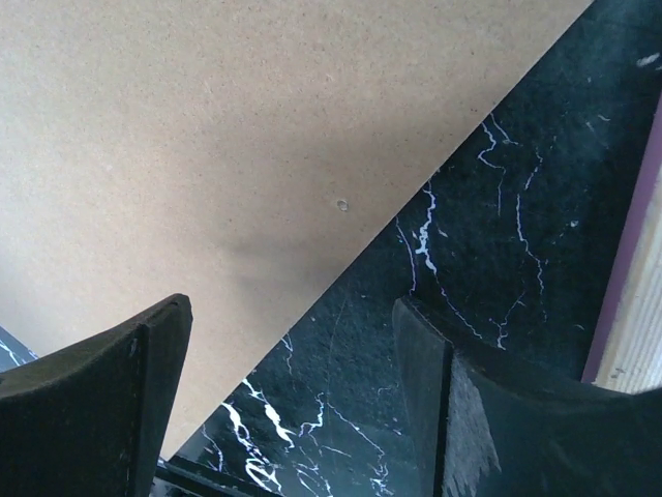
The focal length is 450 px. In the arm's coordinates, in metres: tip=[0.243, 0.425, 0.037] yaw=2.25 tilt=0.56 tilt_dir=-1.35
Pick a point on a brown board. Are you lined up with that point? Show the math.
Brown board: at (130, 145)
Where the gripper would land: (315, 276)
Offset right in the picture ~ -0.076 m
Offset up in the picture ~ 0.035 m
Picture right, in the arm's axes = (cos(yaw), sin(yaw)) = (cos(2.25), sin(2.25)) = (-0.628, 0.778)
Picture up, in the arm's axes = (-sin(yaw), cos(yaw)) = (-0.778, -0.628)
Move = offset right * picture right + offset up * picture up = -0.076 * (-0.628, 0.778) + 0.035 * (-0.778, -0.628) = (0.020, -0.081) m
Goal = tip + move = (0.243, 0.425) + (0.020, -0.081) = (0.263, 0.344) m
Length of the move = sqrt(0.020**2 + (-0.081)**2) = 0.083 m
Lined up (within 0.02 m)? 0.083 >= 0.02, so no
